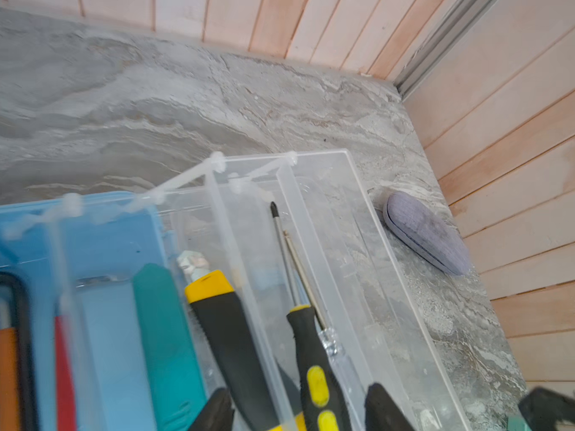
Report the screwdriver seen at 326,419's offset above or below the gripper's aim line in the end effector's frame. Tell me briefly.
You'd move 63 mm down.
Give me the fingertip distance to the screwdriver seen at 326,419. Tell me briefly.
approx 74 mm
